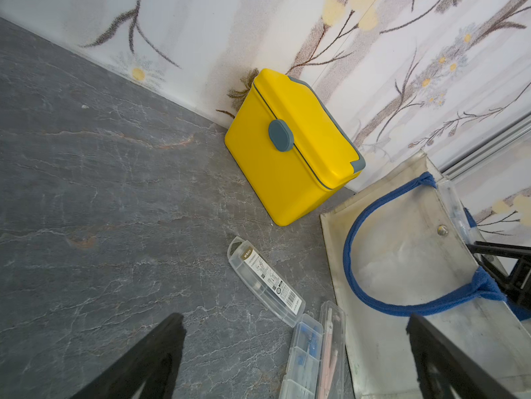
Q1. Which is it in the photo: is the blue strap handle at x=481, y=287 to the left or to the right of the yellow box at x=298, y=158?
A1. right

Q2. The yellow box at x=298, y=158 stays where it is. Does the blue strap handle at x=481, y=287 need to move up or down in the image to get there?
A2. up

